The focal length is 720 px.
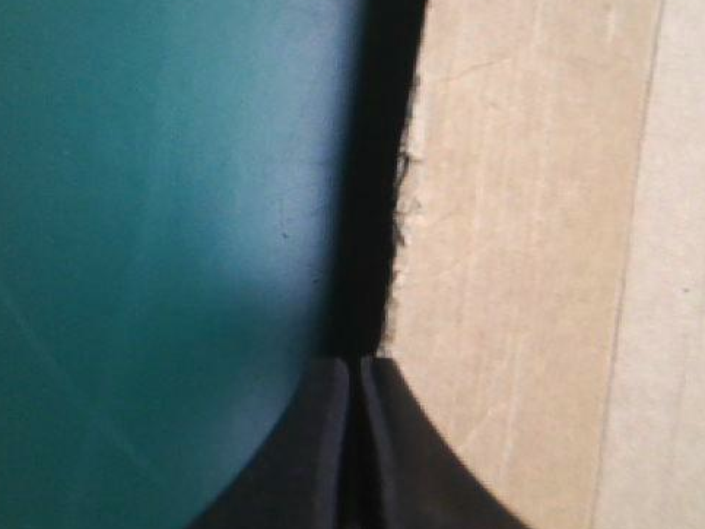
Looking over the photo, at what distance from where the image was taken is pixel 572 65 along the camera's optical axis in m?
0.214

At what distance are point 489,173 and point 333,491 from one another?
5.64 inches

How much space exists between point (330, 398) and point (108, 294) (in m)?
0.113

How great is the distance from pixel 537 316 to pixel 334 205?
69 mm

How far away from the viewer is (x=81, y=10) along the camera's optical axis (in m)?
0.189

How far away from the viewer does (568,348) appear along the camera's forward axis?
0.220 m

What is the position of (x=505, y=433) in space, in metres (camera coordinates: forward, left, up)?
(0.214, -0.045, -0.049)

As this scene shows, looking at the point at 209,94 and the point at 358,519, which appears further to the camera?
the point at 209,94

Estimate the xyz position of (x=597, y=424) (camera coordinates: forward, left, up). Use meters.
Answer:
(0.225, -0.075, -0.049)

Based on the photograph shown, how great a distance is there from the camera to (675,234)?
0.742 feet

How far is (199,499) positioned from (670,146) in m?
0.174

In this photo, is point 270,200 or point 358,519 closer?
point 358,519

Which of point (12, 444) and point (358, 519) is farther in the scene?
point (12, 444)

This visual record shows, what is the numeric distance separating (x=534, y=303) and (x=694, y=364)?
0.059 meters

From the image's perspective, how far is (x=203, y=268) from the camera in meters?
0.200

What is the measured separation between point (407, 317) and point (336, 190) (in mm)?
41

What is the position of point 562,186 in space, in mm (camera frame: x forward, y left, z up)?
(216, -63, 24)

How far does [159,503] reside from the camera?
20.2 cm

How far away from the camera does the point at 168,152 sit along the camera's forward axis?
0.196m

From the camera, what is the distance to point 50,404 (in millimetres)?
195

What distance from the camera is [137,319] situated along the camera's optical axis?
0.197 m
